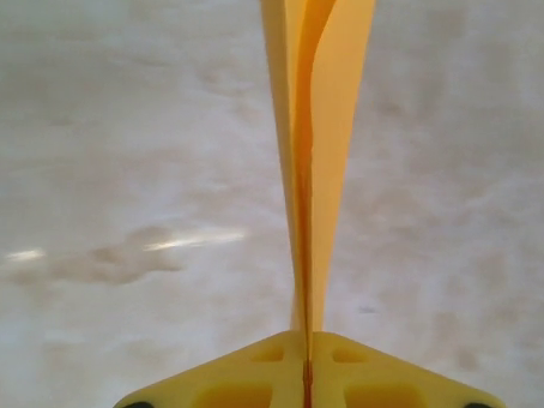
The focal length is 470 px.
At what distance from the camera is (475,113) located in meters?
0.410

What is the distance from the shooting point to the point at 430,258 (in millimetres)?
366

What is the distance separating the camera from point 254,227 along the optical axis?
0.287 m

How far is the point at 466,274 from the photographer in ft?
1.269

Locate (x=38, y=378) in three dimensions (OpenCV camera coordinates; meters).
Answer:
(-0.106, 0.079, 0.225)

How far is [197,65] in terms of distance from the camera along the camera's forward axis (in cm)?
27.4

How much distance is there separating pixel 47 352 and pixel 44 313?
0.058 feet

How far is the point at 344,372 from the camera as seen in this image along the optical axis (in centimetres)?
7.3

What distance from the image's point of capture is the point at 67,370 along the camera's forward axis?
23.1cm

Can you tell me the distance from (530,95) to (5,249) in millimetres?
474

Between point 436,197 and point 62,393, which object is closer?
point 62,393

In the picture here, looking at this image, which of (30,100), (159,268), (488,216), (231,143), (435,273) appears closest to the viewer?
(30,100)

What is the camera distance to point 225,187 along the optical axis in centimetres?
27.9

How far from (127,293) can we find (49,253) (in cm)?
4.2

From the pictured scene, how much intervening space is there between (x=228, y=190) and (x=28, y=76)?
11.6 cm

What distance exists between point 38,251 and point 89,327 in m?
0.043

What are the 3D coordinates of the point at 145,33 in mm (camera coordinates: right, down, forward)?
(-69, -94, 259)

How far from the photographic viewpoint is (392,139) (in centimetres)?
35.3

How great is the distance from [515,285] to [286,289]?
25.2cm

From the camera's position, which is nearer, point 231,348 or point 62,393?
point 62,393

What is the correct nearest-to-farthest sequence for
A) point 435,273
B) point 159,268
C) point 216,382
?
point 216,382
point 159,268
point 435,273

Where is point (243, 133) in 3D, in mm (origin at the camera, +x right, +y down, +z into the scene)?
(-17, -43, 287)

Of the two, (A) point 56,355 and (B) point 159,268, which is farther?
(B) point 159,268
